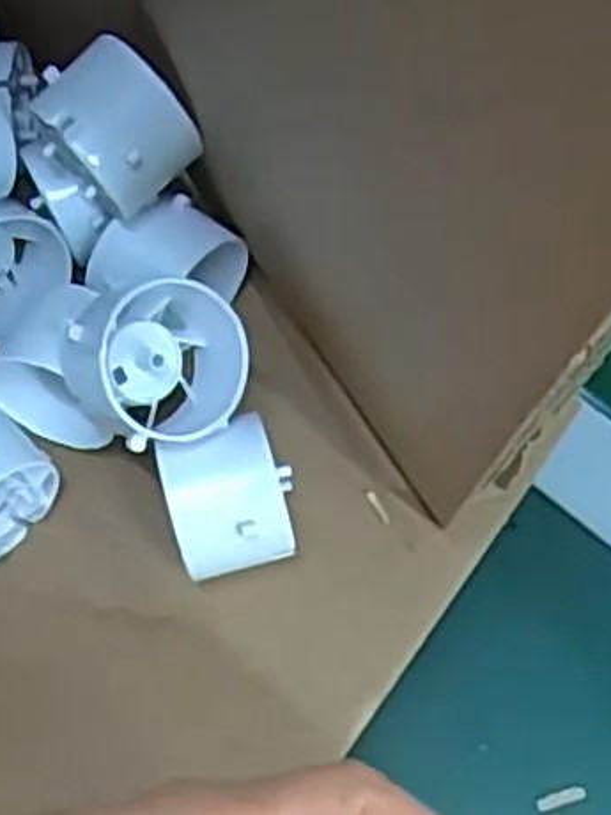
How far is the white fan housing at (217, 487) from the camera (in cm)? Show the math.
Edges: (241, 414), (281, 560)
Real span ≈ 5.0 cm
Apparent span = √((281 - 241)² + (560 - 414)²) = 151 px
Focal length ≈ 1100 px
Distance = focal length × real span / apparent span = 1100 × 5.0 / 151 = 36.4 cm
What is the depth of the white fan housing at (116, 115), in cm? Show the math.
Edges: (70, 63), (170, 182)
Real span ≈ 5.1 cm
Apparent span = √((170 - 70)² + (182 - 63)²) = 155 px
Distance = focal length × real span / apparent span = 1100 × 5.1 / 155 = 36.2 cm
